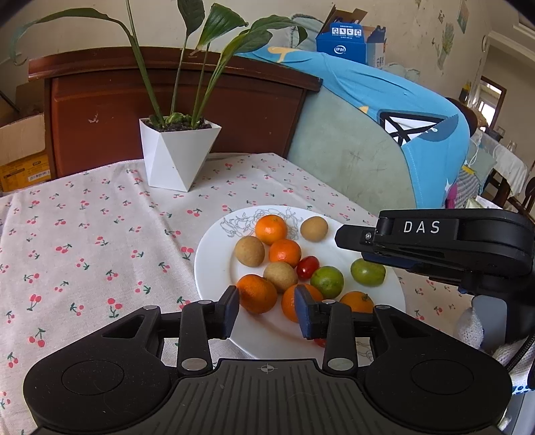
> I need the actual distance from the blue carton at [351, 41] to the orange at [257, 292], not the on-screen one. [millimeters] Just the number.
597
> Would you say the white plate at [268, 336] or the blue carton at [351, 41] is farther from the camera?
blue carton
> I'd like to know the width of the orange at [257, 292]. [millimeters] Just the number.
32
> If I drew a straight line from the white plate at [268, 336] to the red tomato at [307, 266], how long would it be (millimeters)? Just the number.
75
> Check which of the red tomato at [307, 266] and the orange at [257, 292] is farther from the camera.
red tomato
